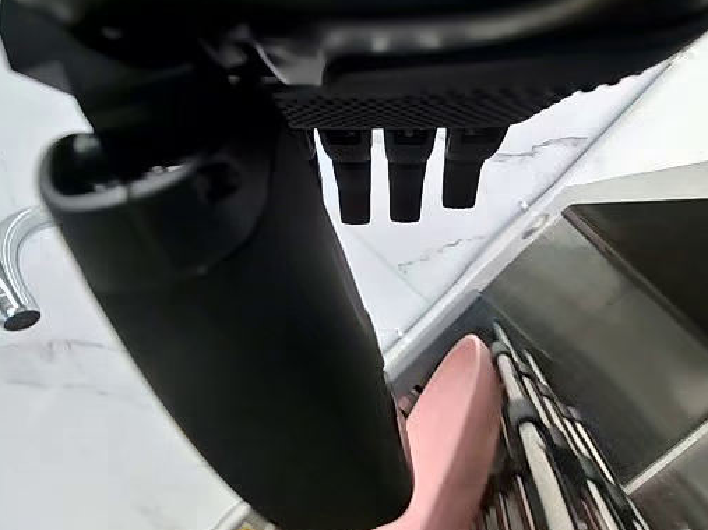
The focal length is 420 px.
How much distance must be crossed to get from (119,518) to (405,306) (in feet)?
1.59

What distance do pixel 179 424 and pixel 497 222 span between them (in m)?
0.47

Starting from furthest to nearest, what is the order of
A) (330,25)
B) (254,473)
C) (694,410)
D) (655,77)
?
(655,77), (694,410), (254,473), (330,25)

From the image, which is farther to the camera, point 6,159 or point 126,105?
point 6,159

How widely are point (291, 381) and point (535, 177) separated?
1.583 feet

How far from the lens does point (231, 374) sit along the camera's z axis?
6.1cm

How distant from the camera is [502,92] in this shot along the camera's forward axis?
5.9cm

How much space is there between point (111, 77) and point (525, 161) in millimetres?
495

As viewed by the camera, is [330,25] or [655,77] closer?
[330,25]

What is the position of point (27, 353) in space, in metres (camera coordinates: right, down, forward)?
(-0.407, 0.110, 0.562)

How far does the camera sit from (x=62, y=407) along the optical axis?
1.909 feet

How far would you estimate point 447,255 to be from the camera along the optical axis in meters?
0.50

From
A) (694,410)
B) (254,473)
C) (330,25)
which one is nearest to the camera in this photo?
(330,25)

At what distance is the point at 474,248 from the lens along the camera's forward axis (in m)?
0.49

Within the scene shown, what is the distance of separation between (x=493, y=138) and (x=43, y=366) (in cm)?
64.4

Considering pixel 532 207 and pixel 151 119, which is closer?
pixel 151 119

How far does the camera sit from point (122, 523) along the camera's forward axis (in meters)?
0.61

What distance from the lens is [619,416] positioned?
32.7cm

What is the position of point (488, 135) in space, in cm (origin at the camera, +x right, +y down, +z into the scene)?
(3.4, -3.3, 10.4)

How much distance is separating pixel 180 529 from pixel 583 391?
55.0 centimetres

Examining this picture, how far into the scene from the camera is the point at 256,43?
0.160ft

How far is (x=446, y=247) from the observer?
500mm

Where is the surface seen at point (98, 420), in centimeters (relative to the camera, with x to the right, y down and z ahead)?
(-32.8, 20.0, 58.0)
